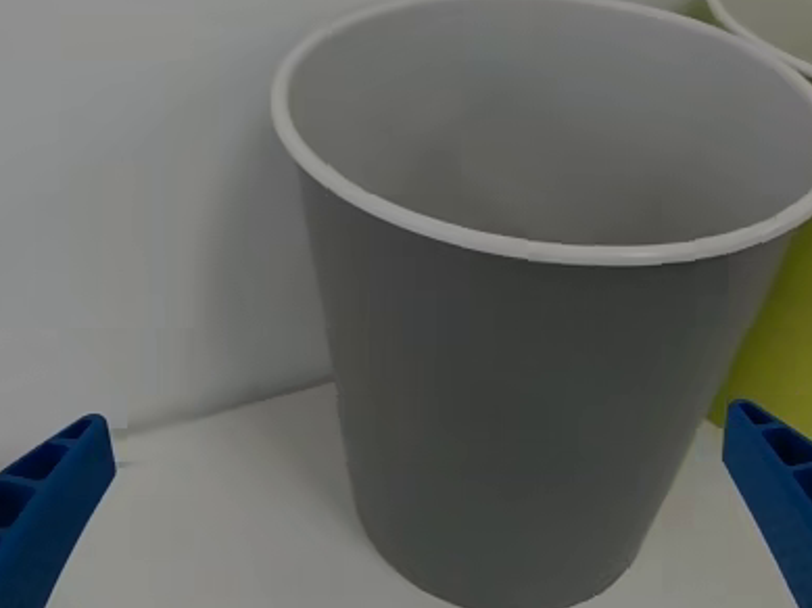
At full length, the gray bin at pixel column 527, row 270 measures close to two hundred seventy millimetres.
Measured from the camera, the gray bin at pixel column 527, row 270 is two hundred thirty-three millimetres away.
